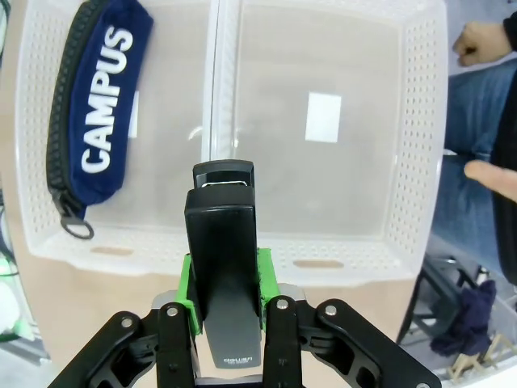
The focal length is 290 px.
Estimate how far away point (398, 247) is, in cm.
29.2
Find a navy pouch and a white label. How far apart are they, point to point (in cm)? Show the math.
Navy pouch: pixel (110, 30), depth ≈ 22.8 cm
White label: pixel (324, 111), depth ≈ 29.6 cm
Difference across the image ≈ 22.7 cm
Depth difference = 29.6 − 22.8 = 6.8 cm
Distance = √(difference across the image² + depth difference²) = √(22.7² + 6.8²) = 23.7 cm
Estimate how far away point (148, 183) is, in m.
0.312
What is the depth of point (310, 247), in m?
0.312
